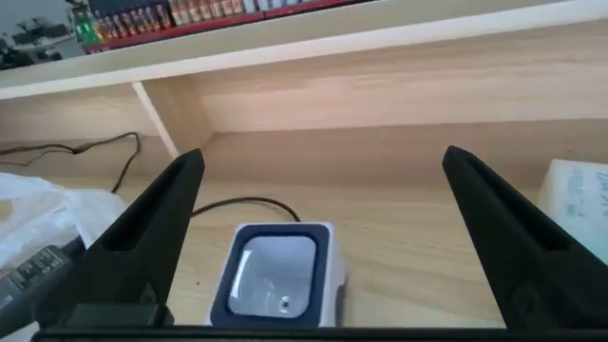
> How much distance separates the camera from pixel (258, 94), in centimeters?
Around 48.9 cm.
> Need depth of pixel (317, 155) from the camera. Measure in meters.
Around 0.474 m.
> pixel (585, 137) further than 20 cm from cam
Yes.
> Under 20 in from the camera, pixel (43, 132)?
No.
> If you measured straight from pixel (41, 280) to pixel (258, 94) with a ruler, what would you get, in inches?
Around 14.1 in.
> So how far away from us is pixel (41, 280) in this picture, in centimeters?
Around 33.0 cm.
